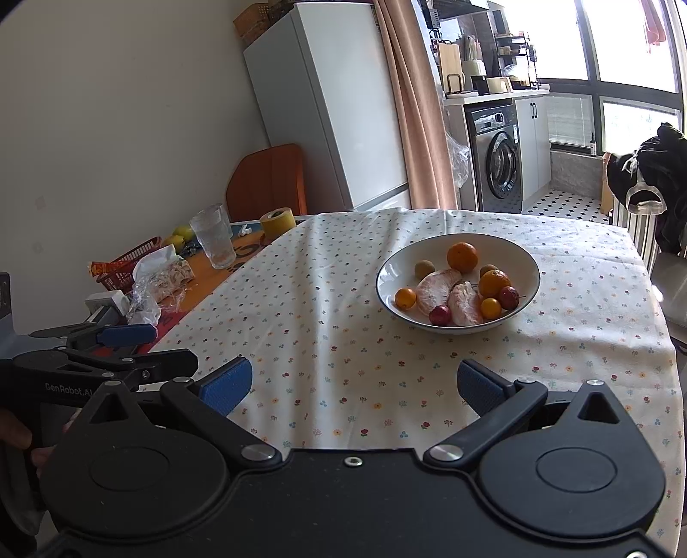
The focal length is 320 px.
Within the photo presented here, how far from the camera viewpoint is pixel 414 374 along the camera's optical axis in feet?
1.028

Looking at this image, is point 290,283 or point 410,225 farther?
point 410,225

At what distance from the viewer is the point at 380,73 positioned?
3.623 ft

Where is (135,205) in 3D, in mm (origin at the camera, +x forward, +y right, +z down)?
(1128, -946, -340)

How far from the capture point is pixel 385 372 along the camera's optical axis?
0.324m

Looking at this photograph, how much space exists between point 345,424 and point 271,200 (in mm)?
1206

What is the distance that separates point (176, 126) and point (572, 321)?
5.040ft

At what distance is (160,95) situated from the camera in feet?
3.435

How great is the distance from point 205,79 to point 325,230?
113.7cm

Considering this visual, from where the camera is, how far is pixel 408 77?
112.4 centimetres

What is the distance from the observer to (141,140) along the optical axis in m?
1.062

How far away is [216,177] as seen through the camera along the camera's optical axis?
4.439ft

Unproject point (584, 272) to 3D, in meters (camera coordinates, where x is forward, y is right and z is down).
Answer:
(0.361, 0.321, -0.016)

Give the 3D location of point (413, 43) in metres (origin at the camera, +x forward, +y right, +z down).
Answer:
(1.066, 0.257, -1.026)

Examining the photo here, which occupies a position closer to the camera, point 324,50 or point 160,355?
point 160,355

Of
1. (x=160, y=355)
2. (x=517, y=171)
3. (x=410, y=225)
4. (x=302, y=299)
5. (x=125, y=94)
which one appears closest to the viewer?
(x=160, y=355)

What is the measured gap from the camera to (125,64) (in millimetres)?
872

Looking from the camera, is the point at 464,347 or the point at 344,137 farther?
the point at 344,137

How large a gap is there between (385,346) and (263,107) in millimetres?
1399

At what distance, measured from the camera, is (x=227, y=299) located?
0.531 meters

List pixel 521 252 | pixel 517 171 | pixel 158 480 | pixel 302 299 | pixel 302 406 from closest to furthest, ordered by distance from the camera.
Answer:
pixel 158 480, pixel 302 406, pixel 521 252, pixel 302 299, pixel 517 171

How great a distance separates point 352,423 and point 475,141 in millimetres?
1705

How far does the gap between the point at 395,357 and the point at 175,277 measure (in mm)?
531
